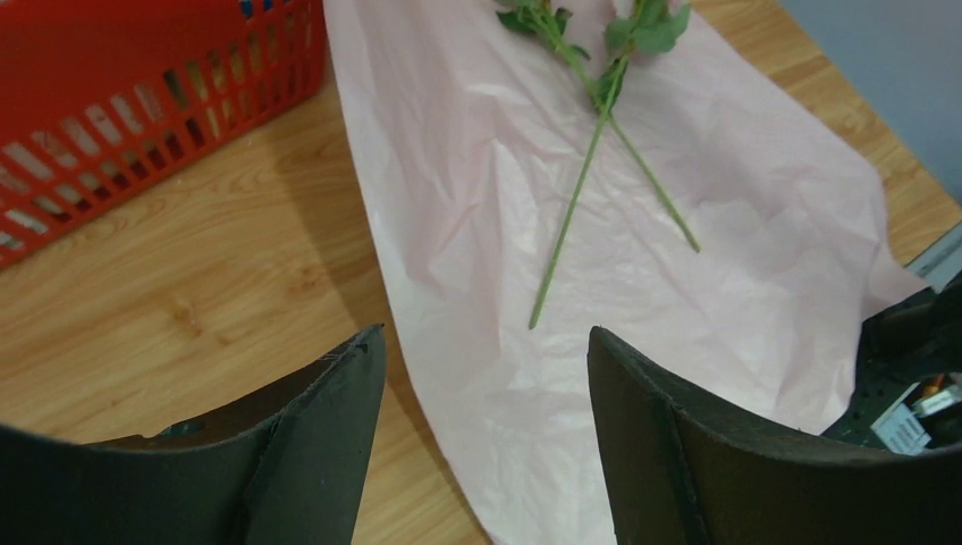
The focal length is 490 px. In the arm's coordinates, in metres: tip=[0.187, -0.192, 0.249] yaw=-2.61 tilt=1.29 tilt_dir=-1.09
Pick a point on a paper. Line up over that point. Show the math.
Paper: pixel (469, 118)
Spot straight below the gripper: (427, 416)
Error right in the image ~ 0.024 m
Error up in the image ~ 0.269 m
Image right, in the arm's axes = (cos(yaw), sin(yaw)) = (cos(-2.61), sin(-2.61)) = (-0.862, -0.507)
Image up, in the arm's axes = (-sin(yaw), cos(yaw)) = (0.507, -0.862)
Move = error right * image right + error up * image up = 0.024 * (-0.862, -0.507) + 0.269 * (0.507, -0.862) = (0.116, -0.244) m
Goal = tip + move = (0.187, -0.192) + (0.116, -0.244) = (0.303, -0.436) m
Distance to move = sqrt(0.116**2 + (-0.244)**2) = 0.270 m
Lined up already (within 0.02 m)? 0.270 >= 0.02, so no
